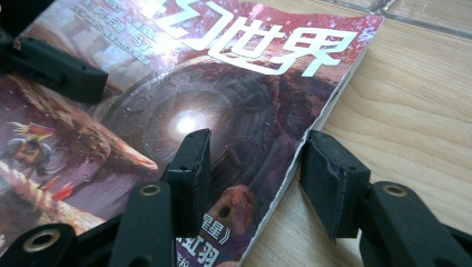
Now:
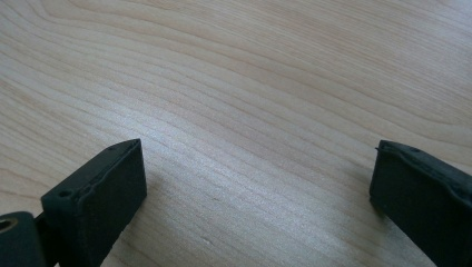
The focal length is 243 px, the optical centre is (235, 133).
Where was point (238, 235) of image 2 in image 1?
out of view
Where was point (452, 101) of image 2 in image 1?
out of view
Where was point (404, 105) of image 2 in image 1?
out of view
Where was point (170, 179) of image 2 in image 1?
out of view
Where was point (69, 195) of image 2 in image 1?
on the gripper
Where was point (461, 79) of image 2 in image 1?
out of view
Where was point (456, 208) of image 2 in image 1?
on the gripper
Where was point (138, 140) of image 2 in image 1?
on the gripper
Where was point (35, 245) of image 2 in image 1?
on the gripper
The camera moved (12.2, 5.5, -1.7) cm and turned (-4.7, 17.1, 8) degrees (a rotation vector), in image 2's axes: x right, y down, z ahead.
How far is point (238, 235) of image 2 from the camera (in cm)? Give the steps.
Match in image 1: out of view, so can't triangulate
Estimated depth ≈ 9.3 cm
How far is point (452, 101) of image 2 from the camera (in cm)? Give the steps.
Match in image 1: out of view, so can't triangulate
Estimated depth ≈ 11.8 cm
